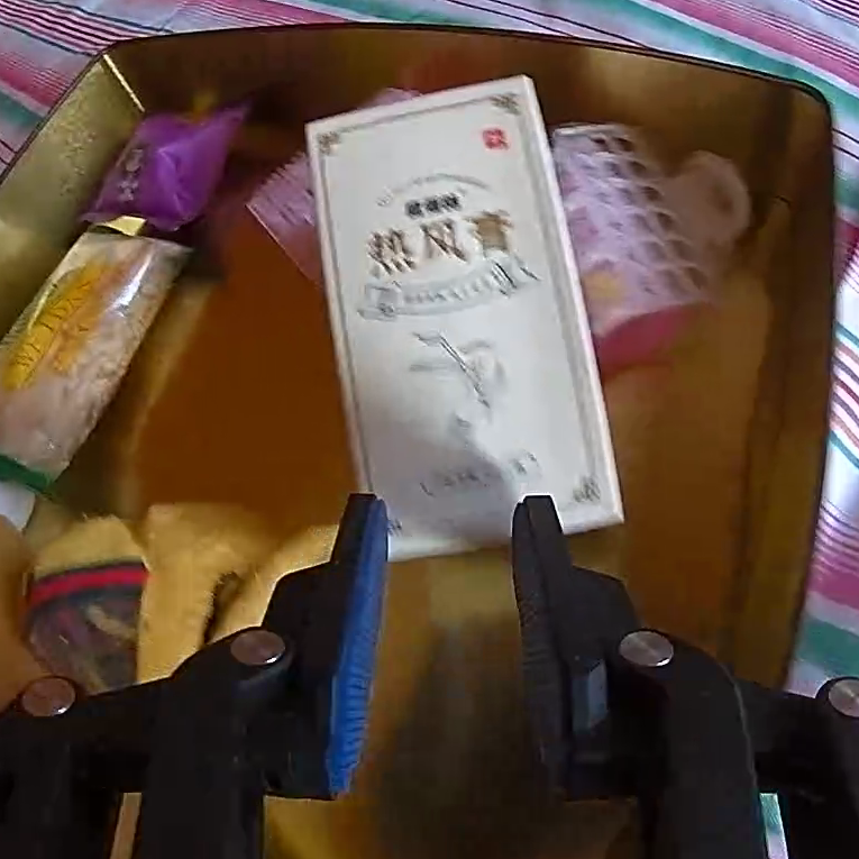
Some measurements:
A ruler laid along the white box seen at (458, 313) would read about 9.6 cm.
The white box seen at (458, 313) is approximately 5.1 cm in width.
